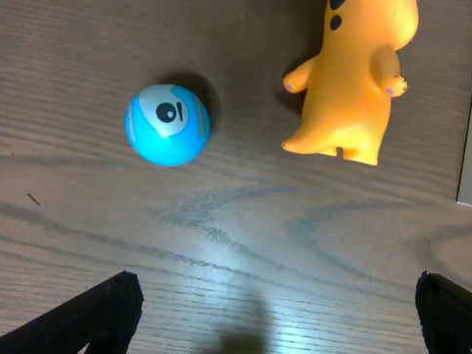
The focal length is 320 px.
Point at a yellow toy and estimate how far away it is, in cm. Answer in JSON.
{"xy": [350, 78], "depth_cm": 20.9}
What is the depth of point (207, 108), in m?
0.27
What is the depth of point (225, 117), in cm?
26.6
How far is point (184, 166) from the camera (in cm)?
26.8
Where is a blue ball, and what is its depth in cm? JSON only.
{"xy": [167, 118], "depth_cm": 20.7}
